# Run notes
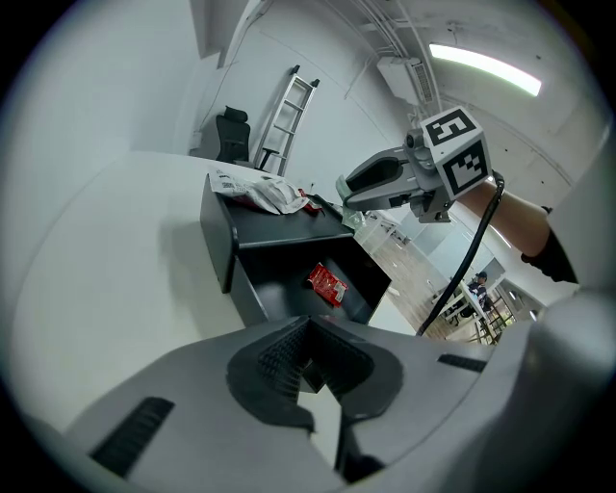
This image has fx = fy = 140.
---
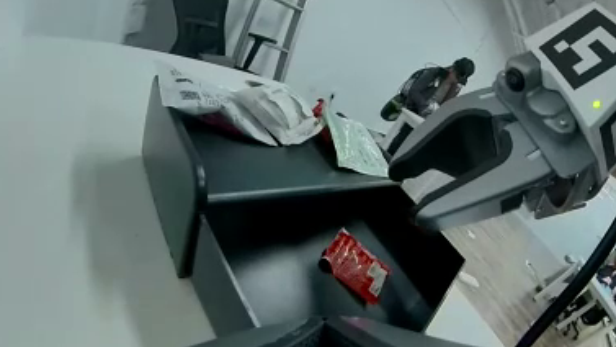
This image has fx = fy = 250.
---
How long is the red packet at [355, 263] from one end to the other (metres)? approx. 0.065 m
